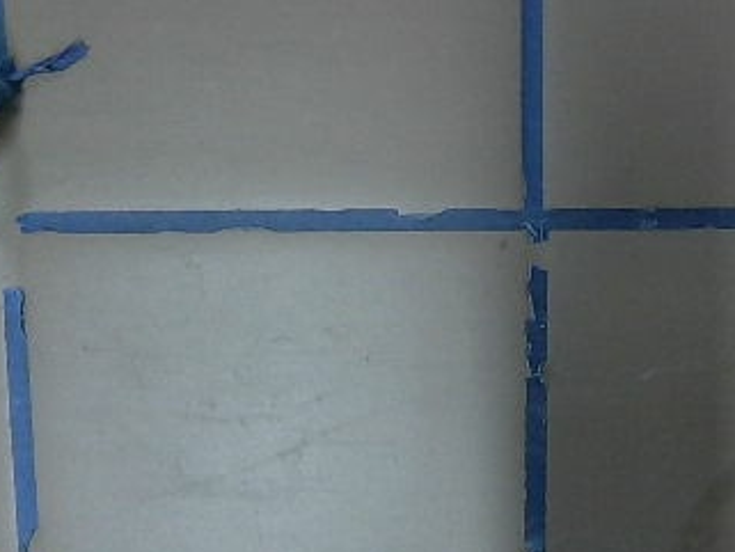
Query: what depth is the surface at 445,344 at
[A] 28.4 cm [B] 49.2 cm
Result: [B] 49.2 cm
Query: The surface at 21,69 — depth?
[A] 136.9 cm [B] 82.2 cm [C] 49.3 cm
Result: [C] 49.3 cm
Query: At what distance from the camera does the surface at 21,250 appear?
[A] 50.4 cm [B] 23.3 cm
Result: [A] 50.4 cm
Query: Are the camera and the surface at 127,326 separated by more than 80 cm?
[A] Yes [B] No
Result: [B] No
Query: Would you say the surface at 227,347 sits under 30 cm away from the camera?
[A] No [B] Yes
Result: [A] No
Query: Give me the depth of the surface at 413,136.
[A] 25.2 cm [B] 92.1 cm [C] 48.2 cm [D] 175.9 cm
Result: [C] 48.2 cm
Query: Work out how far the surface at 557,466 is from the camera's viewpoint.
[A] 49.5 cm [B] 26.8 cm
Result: [A] 49.5 cm
